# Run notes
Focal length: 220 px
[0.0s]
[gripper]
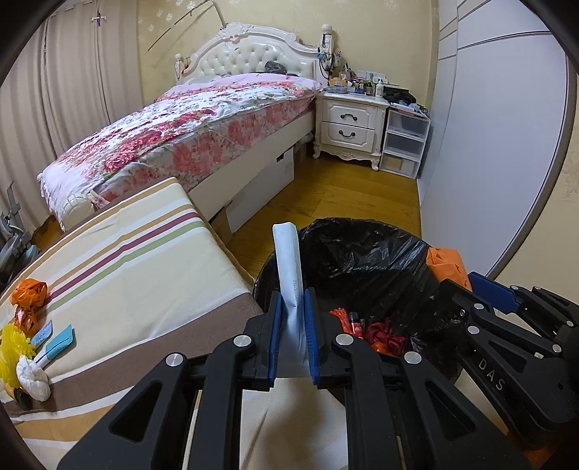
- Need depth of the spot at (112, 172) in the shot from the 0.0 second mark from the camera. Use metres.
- 0.409 m
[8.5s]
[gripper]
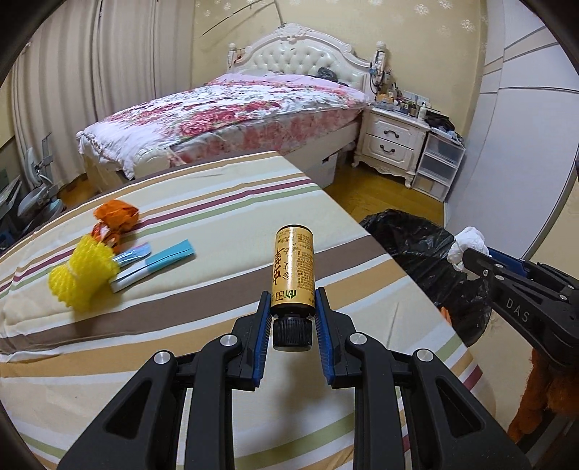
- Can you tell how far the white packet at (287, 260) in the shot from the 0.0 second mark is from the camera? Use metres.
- 0.127 m
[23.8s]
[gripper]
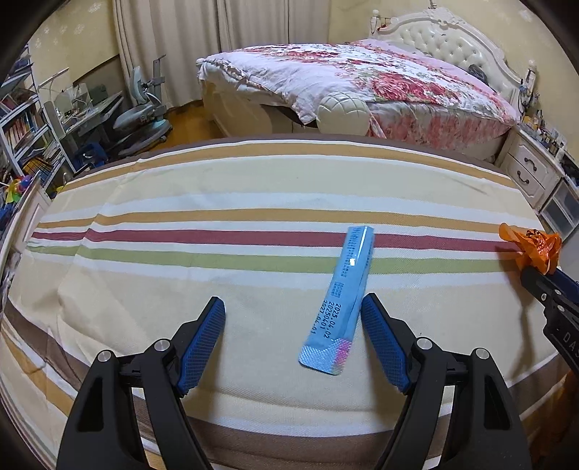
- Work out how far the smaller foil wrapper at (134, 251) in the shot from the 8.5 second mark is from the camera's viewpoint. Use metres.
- 0.193 m
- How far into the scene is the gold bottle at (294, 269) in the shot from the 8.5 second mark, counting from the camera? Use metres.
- 0.112 m
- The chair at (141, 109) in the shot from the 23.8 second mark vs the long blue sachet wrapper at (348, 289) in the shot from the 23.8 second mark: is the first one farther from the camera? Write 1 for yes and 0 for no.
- 1
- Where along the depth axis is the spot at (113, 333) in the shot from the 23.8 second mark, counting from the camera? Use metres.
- 0.105 m
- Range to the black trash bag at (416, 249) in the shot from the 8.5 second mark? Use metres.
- 0.378 m
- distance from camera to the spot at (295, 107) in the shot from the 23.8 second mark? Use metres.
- 0.367 m
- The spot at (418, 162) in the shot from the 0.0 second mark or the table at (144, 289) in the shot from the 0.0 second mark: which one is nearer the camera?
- the table at (144, 289) in the shot from the 0.0 second mark
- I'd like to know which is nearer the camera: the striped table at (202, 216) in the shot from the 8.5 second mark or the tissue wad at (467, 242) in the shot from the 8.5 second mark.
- the tissue wad
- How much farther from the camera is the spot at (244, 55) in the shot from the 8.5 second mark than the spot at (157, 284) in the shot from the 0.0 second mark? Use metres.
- 1.751 m
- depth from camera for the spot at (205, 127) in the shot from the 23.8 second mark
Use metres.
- 1.661 m
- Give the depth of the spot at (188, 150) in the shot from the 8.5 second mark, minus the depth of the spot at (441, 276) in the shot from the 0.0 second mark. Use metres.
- 0.365 m
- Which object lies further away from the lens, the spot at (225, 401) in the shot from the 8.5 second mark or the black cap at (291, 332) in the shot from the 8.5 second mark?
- the black cap at (291, 332) in the shot from the 8.5 second mark
